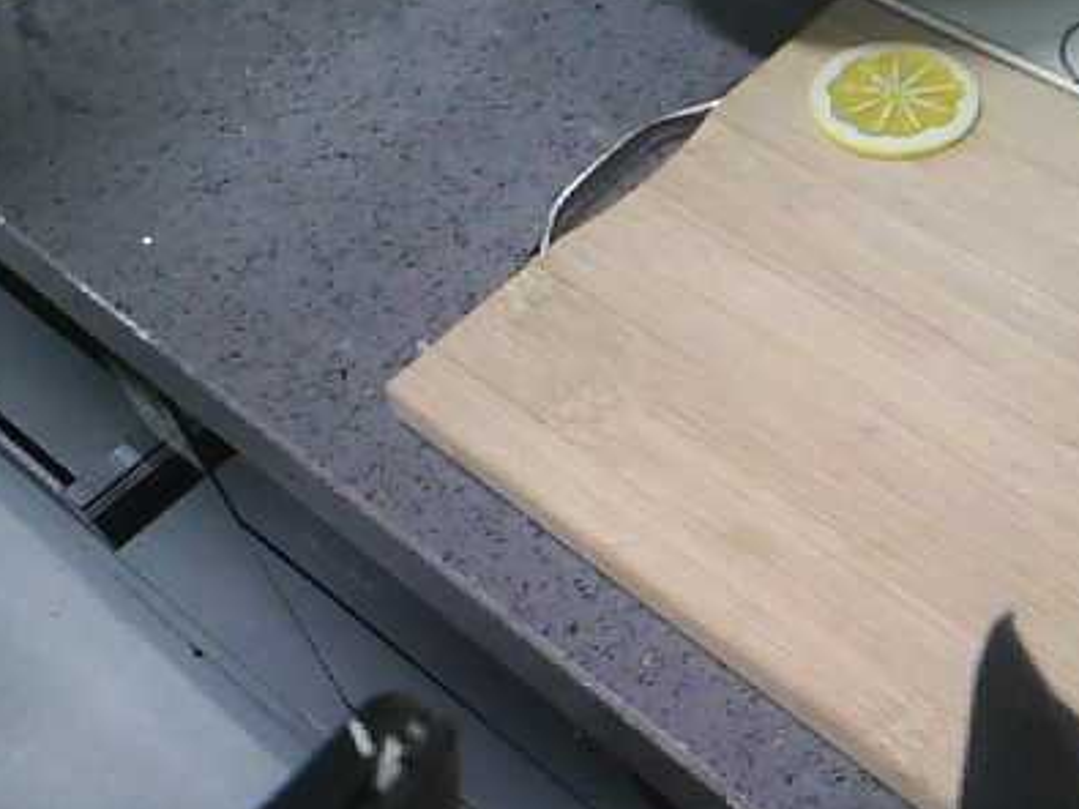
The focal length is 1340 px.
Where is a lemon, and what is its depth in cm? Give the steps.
Pixel: (891, 97)
Endpoints: (809, 99), (979, 99)
Span in pixels = 979 − 809 = 170 px
True span ≈ 5.8 cm
Depth = focal length × true span / span in pixels = 1340 × 5.8 / 170 = 45.7 cm
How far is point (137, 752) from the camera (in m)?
1.21
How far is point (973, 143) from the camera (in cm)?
45.7
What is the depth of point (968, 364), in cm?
40.2
